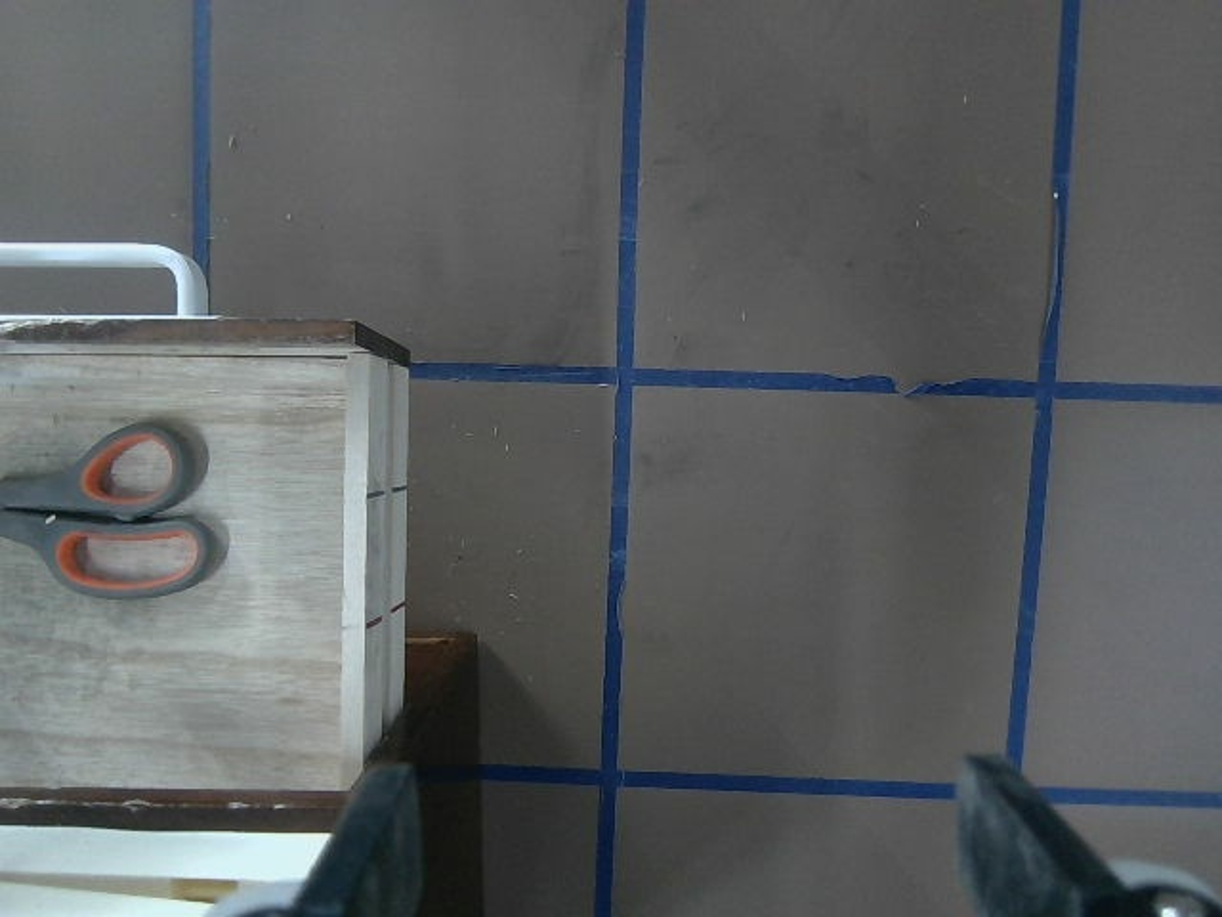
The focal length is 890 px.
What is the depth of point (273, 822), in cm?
31.5
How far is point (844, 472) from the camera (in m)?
0.510
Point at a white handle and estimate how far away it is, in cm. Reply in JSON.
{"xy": [14, 253], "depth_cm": 37.5}
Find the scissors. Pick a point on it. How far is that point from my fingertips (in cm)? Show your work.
Where the fingertips would meet: pixel (681, 781), depth: about 16.0 cm
Scissors: pixel (83, 514), depth: about 39.3 cm
Forward = object depth - fingertip depth = 39.3 - 16.0 = 23.3 cm
Right of the fingertips: about -24.8 cm
Down from the fingertips: about -3.4 cm
Distance = sqrt(forward^2 + right^2 + down^2) = sqrt(23.3^2 + (-24.8)^2 + (-3.4)^2) = 34.2 cm
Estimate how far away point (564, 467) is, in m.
0.514
